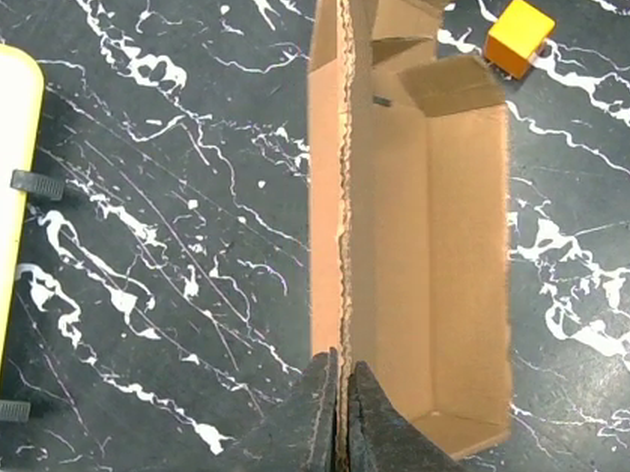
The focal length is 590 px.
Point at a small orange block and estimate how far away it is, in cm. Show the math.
Pixel: (522, 26)
Opposite edges: (494, 22), (537, 51)
Span in the image = sqrt((537 - 494)^2 + (51 - 22)^2) = 52 px
Real span ≈ 3.0 cm
Distance = focal length * real span / span in the image = 590 * 3.0 / 52 = 34.0 cm
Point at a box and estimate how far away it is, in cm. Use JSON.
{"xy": [406, 124], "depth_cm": 31.4}
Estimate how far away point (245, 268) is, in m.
0.387
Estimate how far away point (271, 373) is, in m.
0.380
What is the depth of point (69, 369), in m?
0.398
